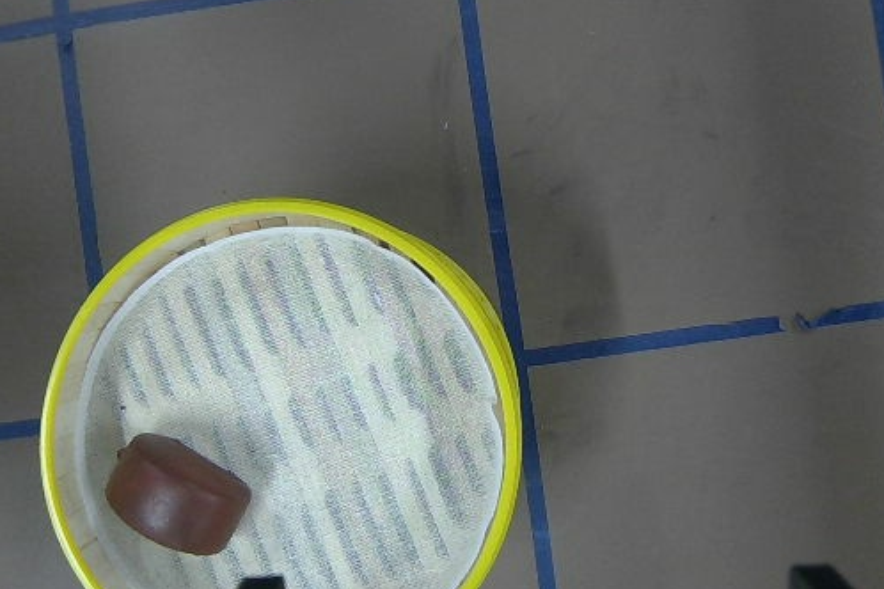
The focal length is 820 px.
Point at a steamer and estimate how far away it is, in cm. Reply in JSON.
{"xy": [345, 376], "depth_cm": 40.1}
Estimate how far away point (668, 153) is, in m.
0.48
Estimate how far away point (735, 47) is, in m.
0.48
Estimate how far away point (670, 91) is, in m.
0.48
